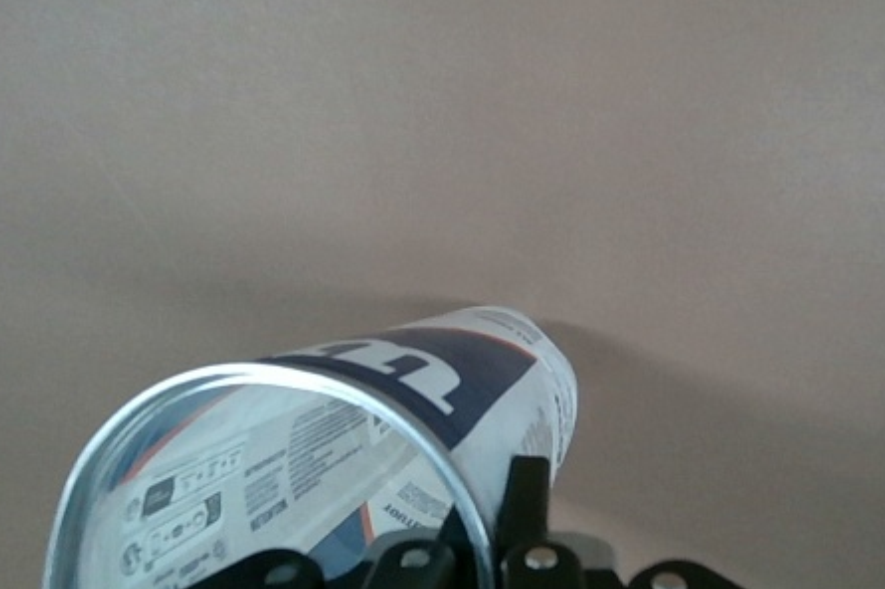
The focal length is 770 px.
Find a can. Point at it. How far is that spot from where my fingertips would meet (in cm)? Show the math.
Where the fingertips would meet: pixel (504, 531), depth ≈ 16.4 cm
Can: pixel (323, 448), depth ≈ 21.9 cm
Forward = object depth - fingertip depth = 21.9 - 16.4 = 5.5 cm
Right of the fingertips ≈ -5.5 cm
Down from the fingertips ≈ -0.3 cm
Straight-line distance = √(forward² + right² + down²) = √(5.5² + (-5.5)² + (-0.3)²) = 7.8 cm
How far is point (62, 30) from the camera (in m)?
0.360
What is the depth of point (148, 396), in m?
0.140
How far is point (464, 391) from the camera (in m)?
0.160
